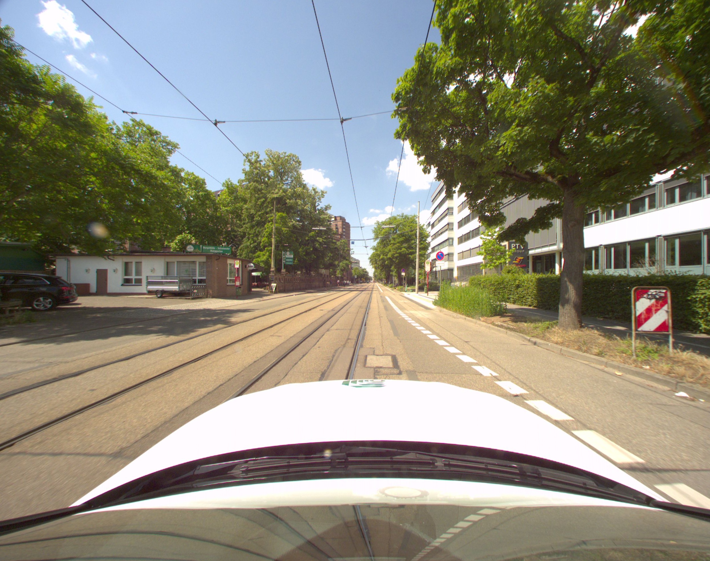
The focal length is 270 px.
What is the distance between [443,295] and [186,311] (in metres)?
13.9

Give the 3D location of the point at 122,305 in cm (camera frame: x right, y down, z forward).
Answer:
(-1333, 147, 1491)

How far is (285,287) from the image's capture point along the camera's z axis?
33.7 m

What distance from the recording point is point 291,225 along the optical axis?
128ft

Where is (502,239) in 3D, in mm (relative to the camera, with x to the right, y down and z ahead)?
(5761, -1590, 10757)

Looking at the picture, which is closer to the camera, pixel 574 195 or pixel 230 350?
pixel 230 350

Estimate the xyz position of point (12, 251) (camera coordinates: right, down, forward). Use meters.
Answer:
(-25.57, -1.96, 19.55)

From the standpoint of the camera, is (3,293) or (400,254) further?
(400,254)

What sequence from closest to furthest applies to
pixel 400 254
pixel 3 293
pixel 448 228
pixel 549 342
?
1. pixel 549 342
2. pixel 3 293
3. pixel 400 254
4. pixel 448 228

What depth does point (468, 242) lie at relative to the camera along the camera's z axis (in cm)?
4684

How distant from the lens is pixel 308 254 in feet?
183

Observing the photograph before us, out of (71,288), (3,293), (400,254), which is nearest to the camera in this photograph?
(3,293)

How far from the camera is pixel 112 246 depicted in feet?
42.9

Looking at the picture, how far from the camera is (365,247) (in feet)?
104

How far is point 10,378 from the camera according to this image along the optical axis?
4187 mm

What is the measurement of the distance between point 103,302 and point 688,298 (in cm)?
2592

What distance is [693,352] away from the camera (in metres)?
4.96

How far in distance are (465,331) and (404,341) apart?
2.89 m

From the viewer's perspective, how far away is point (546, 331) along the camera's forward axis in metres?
7.16

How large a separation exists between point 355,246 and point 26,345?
1061 inches

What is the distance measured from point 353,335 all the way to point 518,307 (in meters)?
11.8

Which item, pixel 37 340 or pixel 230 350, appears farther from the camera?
pixel 37 340

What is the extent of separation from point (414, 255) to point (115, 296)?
32.0m
